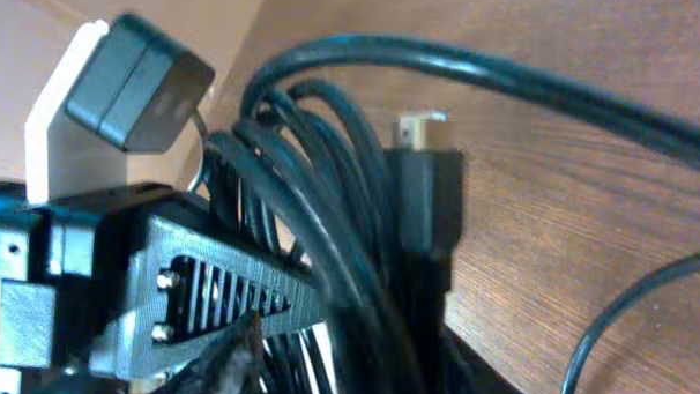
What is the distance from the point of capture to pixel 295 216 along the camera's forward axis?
10.3 cm

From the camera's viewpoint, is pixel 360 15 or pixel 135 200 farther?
pixel 360 15

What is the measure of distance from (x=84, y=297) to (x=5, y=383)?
29mm

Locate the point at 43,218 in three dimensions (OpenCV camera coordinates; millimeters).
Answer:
(-90, 6, 107)

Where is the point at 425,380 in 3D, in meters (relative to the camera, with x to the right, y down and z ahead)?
(0.016, 0.038, 0.077)

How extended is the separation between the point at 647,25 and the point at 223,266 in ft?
0.876

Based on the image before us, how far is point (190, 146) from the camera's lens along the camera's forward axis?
82.8cm

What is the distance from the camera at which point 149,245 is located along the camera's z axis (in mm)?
132

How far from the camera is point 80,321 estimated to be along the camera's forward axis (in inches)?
4.66

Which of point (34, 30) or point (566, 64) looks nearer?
point (566, 64)

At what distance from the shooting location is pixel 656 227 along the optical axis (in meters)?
0.185

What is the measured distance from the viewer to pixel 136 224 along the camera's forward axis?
13.0 cm

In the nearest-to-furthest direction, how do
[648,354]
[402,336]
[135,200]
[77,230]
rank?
[402,336] < [77,230] < [135,200] < [648,354]

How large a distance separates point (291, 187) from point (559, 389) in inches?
7.05

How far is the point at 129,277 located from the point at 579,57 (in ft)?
0.919

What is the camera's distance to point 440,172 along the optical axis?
8.7cm

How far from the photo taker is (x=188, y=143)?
2.704 feet

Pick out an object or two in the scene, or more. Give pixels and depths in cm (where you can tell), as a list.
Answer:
- cables (322, 166)
- metallic-tipped plug (425, 191): 8.7 cm
